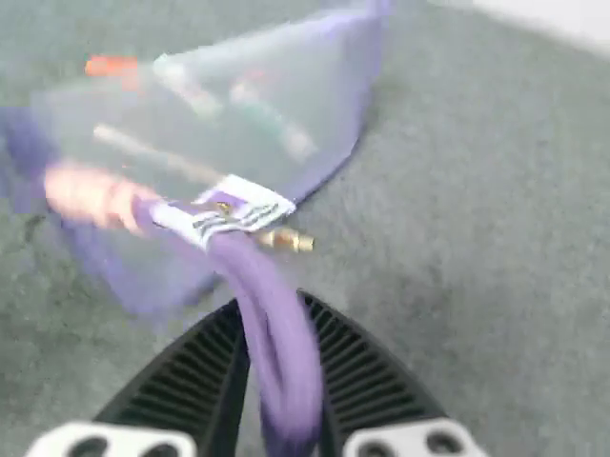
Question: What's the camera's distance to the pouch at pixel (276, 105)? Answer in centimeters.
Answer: It's roughly 34.9cm from the lens.

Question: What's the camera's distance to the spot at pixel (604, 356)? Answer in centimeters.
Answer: It's roughly 30.2cm from the lens.

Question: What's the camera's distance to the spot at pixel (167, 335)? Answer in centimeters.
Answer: It's roughly 28.1cm from the lens.

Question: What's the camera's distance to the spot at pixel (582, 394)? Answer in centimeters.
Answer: It's roughly 29.1cm from the lens.

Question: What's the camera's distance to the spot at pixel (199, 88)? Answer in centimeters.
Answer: It's roughly 34.3cm from the lens.

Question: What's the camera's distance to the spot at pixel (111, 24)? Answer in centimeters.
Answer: It's roughly 36.3cm from the lens.

